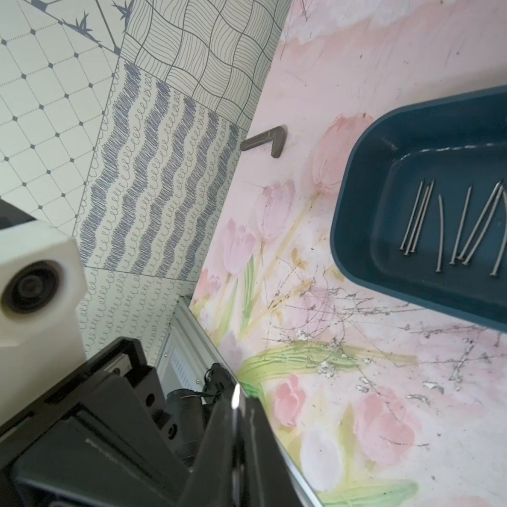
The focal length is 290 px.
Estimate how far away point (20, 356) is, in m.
0.115
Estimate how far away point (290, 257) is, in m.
0.443
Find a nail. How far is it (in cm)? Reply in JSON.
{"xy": [471, 186], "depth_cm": 27.1}
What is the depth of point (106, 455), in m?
0.106
